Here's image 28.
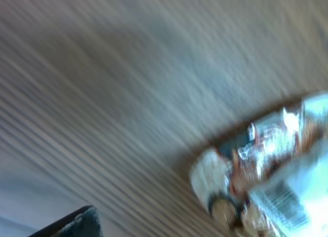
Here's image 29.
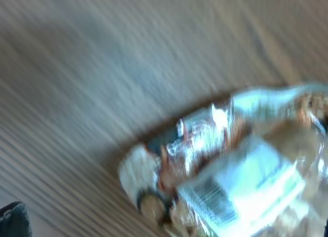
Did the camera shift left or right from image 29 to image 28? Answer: Left
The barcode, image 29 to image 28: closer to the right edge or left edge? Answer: Right edge
